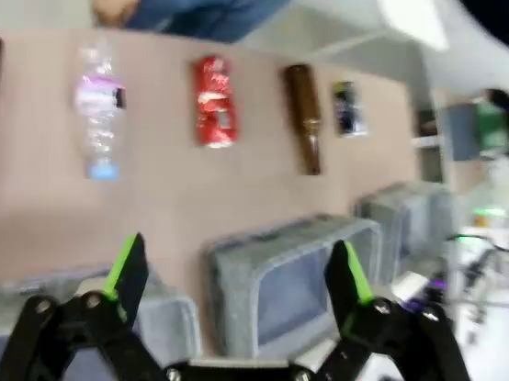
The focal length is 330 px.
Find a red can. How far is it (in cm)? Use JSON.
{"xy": [215, 114], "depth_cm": 44.3}
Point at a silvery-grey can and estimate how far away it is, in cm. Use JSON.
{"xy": [345, 107], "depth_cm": 62.4}
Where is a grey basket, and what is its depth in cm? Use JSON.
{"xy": [403, 210], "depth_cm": 56.2}
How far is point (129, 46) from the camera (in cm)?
43.3
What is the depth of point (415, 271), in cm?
70.8
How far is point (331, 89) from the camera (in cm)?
64.8
